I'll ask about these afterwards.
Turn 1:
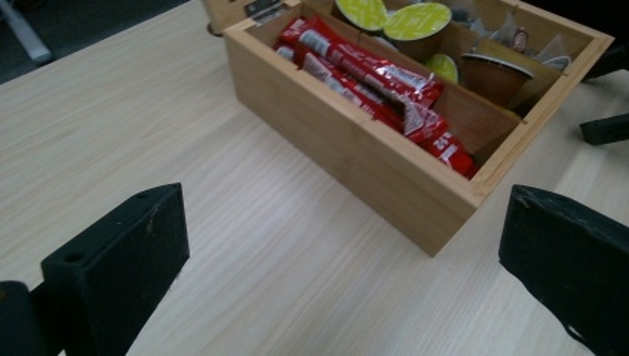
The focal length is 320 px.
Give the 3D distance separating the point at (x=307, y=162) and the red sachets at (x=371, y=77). 9.2 cm
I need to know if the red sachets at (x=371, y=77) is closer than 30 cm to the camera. Yes
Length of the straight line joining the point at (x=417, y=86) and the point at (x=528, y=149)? 14.2 cm
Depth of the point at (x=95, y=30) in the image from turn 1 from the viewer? 149.7 cm
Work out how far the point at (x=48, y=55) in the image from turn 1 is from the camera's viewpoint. 133.2 cm
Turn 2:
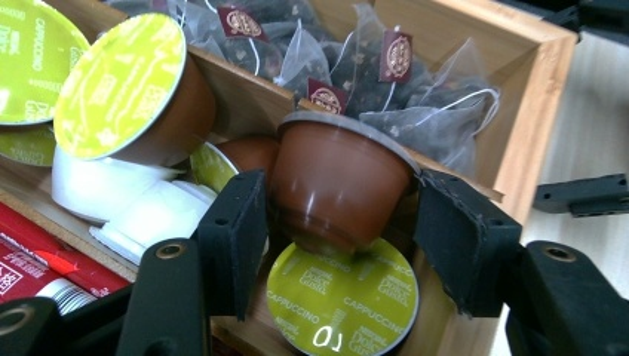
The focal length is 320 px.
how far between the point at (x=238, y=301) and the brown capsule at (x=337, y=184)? 3.9 cm
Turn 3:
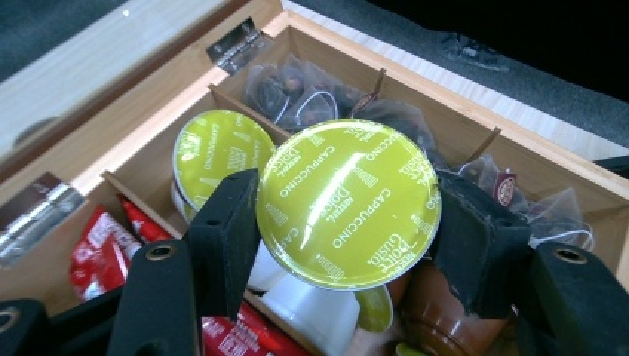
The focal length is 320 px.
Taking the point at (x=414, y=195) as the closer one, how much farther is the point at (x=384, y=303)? 6.6 cm
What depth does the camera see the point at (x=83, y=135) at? 14.8 cm
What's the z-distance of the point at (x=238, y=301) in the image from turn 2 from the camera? 7.0 cm
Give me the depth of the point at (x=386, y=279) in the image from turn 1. 21.9 cm
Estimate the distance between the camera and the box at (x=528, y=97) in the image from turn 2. 11.0 cm
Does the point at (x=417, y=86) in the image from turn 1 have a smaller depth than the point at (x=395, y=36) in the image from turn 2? No
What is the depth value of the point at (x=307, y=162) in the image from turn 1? 27.6 cm
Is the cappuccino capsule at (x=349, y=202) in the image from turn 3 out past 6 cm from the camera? Yes
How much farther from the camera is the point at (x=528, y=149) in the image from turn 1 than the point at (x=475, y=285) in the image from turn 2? 22.1 cm
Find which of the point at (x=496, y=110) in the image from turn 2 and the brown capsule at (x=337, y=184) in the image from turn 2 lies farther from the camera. The point at (x=496, y=110) in the image from turn 2
